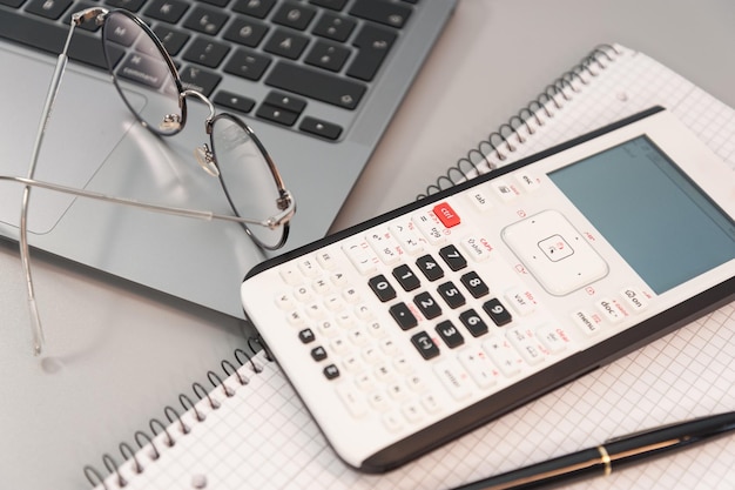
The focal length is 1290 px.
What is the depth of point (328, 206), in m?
0.49
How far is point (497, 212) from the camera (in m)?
0.47
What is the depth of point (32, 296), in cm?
46.1
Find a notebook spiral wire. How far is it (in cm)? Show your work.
Location: (524, 122)
Edge pixels: (416, 197), (615, 49)
Apparent size = √((615 − 416)² + (197 − 49)²) = 248 px
Physical size ≈ 10.1 cm
Depth = focal length × physical size ÷ apparent size = 1290 × 10.1 ÷ 248 = 52.5 cm
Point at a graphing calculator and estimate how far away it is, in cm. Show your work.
Location: (498, 288)
Edge pixels: (290, 376), (734, 189)
Apparent size = √((734 − 290)² + (376 − 189)²) = 482 px
Physical size ≈ 16.8 cm
Depth = focal length × physical size ÷ apparent size = 1290 × 16.8 ÷ 482 = 45.0 cm
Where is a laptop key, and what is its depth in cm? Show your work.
Location: (316, 85)
Edge pixels: (270, 73), (362, 96)
Apparent size = √((362 − 270)² + (96 − 73)²) = 95 px
Physical size ≈ 3.8 cm
Depth = focal length × physical size ÷ apparent size = 1290 × 3.8 ÷ 95 = 51.6 cm
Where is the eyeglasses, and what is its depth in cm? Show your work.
Location: (167, 120)
Edge pixels: (59, 56), (287, 233)
Apparent size = √((287 − 59)² + (233 − 56)²) = 289 px
Physical size ≈ 10.9 cm
Depth = focal length × physical size ÷ apparent size = 1290 × 10.9 ÷ 289 = 48.7 cm
